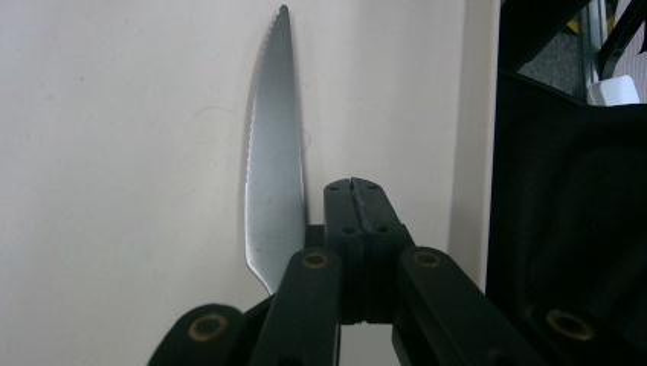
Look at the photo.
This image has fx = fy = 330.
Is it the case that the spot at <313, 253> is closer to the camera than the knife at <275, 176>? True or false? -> true
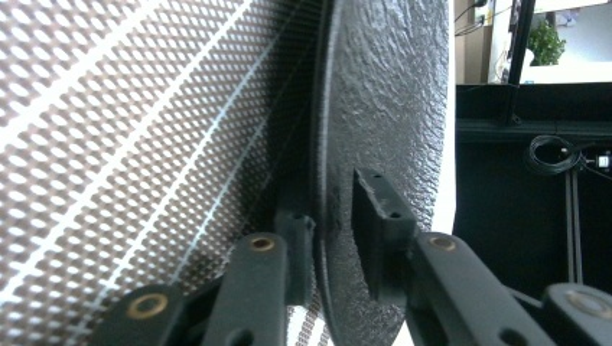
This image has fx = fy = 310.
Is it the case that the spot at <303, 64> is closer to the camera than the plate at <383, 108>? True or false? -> true
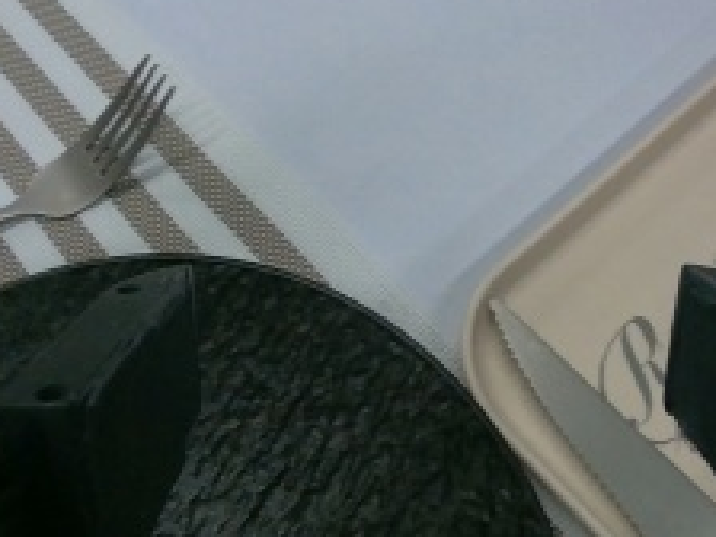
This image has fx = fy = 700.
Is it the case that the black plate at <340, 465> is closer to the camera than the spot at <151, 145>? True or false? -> true
